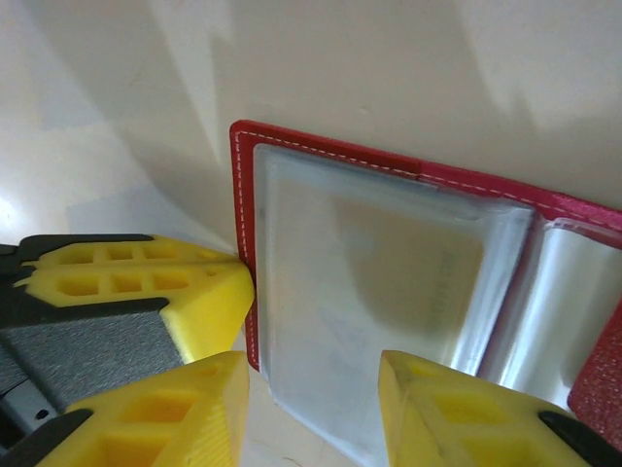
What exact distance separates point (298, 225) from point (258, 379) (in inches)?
3.83

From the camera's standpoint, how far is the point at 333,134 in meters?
0.098

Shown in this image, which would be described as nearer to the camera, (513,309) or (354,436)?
(513,309)

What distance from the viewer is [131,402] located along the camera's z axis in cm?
6.7

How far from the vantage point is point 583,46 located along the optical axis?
6.2 cm

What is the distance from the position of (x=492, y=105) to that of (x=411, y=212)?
0.083 ft

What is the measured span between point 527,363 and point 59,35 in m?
0.211

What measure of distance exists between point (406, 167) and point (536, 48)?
3.2 cm

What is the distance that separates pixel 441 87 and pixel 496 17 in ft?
0.048

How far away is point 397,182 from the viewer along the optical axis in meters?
0.084

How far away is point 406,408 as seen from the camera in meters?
0.069

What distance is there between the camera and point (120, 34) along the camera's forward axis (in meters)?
0.138

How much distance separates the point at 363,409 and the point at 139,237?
0.094 m

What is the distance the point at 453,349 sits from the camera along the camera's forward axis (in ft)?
0.281

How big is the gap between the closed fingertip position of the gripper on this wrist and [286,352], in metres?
0.033

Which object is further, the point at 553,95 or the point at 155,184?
the point at 155,184

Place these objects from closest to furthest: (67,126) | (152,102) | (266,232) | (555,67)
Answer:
(555,67) < (266,232) < (152,102) < (67,126)

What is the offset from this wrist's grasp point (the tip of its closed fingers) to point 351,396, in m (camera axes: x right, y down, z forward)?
(0.011, 0.014, 0.017)

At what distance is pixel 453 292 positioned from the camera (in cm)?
8.0

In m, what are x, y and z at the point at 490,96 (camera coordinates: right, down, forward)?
(0.035, -0.026, 0.073)

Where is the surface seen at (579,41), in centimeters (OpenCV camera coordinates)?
(4.4, -3.1, 6.2)

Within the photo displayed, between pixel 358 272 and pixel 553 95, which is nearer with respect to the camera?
pixel 553 95

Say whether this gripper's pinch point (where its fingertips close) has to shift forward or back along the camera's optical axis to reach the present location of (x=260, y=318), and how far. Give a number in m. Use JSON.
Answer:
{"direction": "forward", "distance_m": 0.038}

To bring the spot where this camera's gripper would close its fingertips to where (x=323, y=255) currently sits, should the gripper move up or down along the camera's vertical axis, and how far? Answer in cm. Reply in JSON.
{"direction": "up", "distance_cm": 2.8}

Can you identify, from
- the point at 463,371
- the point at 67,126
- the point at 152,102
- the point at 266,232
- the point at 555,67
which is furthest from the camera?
the point at 67,126

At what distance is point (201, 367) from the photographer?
3.18 inches

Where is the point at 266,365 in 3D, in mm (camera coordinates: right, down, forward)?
(-15, 48, 138)
